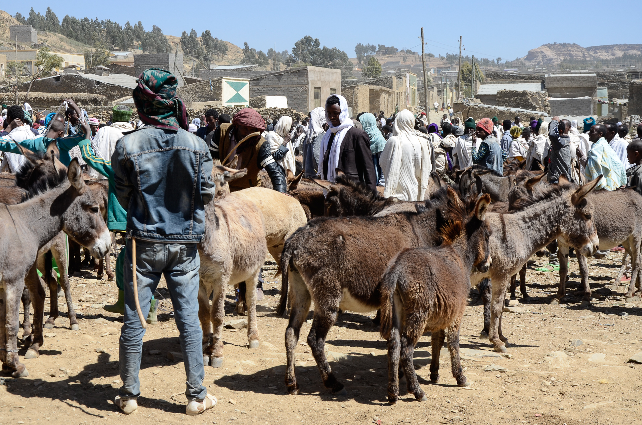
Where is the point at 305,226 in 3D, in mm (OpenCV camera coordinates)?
(-125, 112, 4438)

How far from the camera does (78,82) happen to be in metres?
32.5

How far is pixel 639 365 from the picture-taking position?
200 inches

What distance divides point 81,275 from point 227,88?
80.5 feet

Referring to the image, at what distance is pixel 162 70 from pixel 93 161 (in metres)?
1.42

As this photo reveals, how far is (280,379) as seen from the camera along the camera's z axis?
4574 mm

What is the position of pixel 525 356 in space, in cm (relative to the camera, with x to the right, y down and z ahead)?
(201, 142, 542)

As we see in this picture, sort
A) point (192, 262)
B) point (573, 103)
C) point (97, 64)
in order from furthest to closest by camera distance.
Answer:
point (97, 64) > point (573, 103) > point (192, 262)

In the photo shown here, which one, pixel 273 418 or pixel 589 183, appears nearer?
pixel 273 418

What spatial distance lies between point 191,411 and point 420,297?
176cm

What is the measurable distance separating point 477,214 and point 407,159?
7.54ft

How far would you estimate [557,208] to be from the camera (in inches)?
238

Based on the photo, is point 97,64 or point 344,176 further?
point 97,64

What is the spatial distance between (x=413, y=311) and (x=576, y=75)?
55.4 metres

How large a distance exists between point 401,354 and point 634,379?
2.24 metres

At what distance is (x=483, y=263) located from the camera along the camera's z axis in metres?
4.52

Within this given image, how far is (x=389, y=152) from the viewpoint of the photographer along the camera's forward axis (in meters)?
6.70

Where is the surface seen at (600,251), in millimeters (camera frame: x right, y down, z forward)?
(4396, 612, 8672)

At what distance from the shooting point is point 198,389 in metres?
3.76

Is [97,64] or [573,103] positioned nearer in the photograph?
[573,103]

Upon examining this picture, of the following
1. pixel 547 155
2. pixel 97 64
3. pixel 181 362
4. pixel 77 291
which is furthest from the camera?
pixel 97 64

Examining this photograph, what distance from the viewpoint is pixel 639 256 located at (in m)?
7.82

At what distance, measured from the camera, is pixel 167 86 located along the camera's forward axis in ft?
12.1
